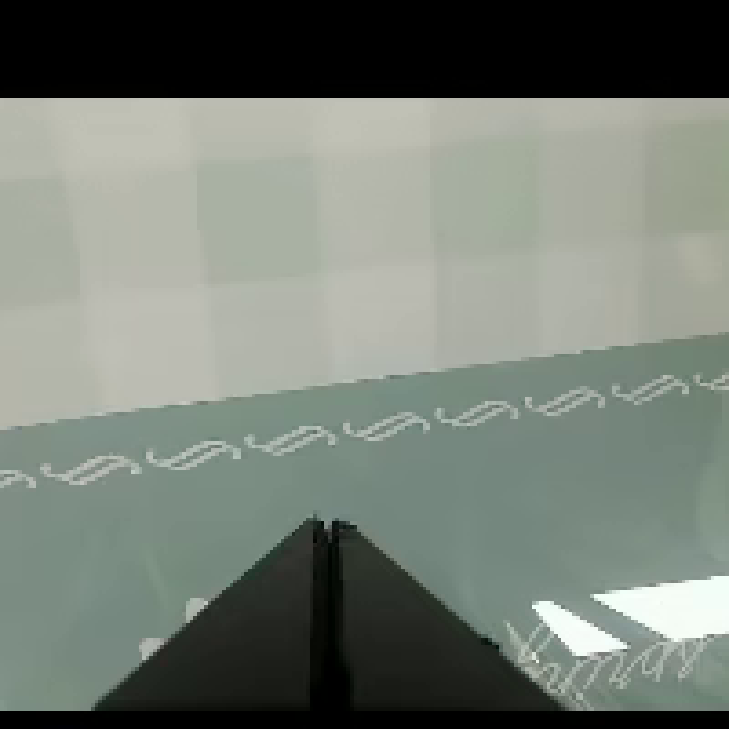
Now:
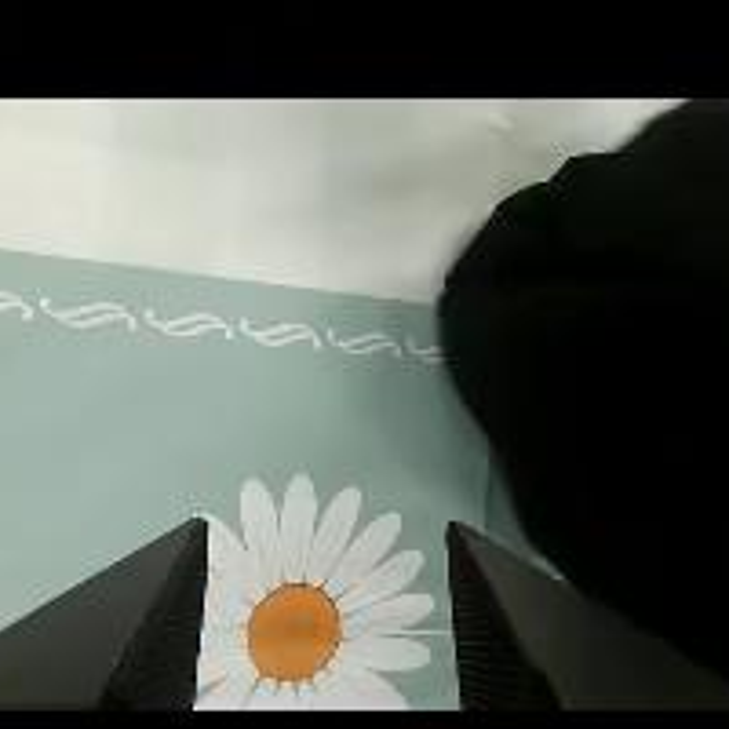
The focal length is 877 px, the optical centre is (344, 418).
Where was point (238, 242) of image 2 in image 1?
[129, 376]
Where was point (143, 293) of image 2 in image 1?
[41, 453]
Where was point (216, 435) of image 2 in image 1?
[152, 567]
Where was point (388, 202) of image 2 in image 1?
[294, 285]
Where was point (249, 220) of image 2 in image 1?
[136, 350]
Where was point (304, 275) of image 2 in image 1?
[211, 390]
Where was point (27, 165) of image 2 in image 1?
out of view
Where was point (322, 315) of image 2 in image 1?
[240, 426]
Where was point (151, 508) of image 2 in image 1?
[102, 645]
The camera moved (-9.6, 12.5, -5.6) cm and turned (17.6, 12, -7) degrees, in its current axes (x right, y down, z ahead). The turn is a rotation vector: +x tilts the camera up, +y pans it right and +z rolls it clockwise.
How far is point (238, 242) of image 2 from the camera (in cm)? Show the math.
Same point in image 1: (129, 376)
Lens distortion: small
With the camera's turn undone = (129, 376) rotated by (-17.6, -12, 7) degrees = (-100, 617)
Disparity in y = 617 − 242 = 375 px
Pixels from centre = 617 − 418 = 199 px
Depth = (focal length × move down − pixels from centre × move ahead) / disparity = (877 × 12.5 − 199 × (-5.6)) / 375 = (10962.5 − (-1114.4)) / 375 = 12076.9 / 375 = 32.2 cm
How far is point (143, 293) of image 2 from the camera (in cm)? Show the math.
Same point in image 1: (41, 453)
Lens distortion: small
With the camera's turn undone = (41, 453) rotated by (-17.6, -12, 7) degrees = (-232, 697)
Disparity in y = 697 − 293 = 404 px
Pixels from centre = 697 − 418 = 279 px
Depth = (focal length × move down − pixels from centre × move ahead) / disparity = (877 × 12.5 − 279 × (-5.6)) / 404 = (10962.5 − (-1562.4)) / 404 = 12524.9 / 404 = 31.0 cm
